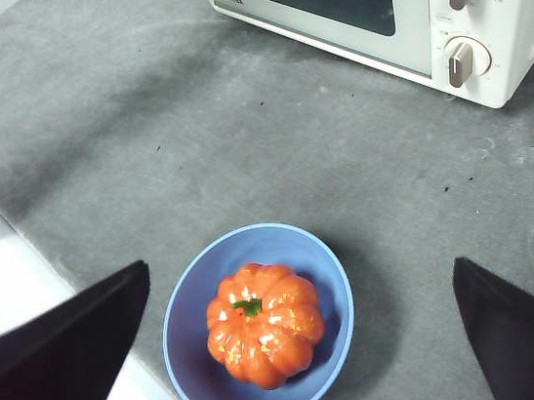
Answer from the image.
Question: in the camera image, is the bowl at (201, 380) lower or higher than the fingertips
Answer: Lower.

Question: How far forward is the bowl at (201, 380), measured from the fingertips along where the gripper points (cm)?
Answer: 12.7 cm.

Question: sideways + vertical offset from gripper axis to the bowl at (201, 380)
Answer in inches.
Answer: Left by 2.7 in, then down by 6.9 in.

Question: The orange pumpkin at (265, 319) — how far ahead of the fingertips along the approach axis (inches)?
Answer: 5.2 in.

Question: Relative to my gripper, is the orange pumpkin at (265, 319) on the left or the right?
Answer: Left.

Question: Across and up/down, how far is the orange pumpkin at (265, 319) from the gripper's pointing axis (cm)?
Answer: Left by 2.4 cm, then down by 12.8 cm.

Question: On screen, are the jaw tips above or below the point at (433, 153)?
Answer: Below.

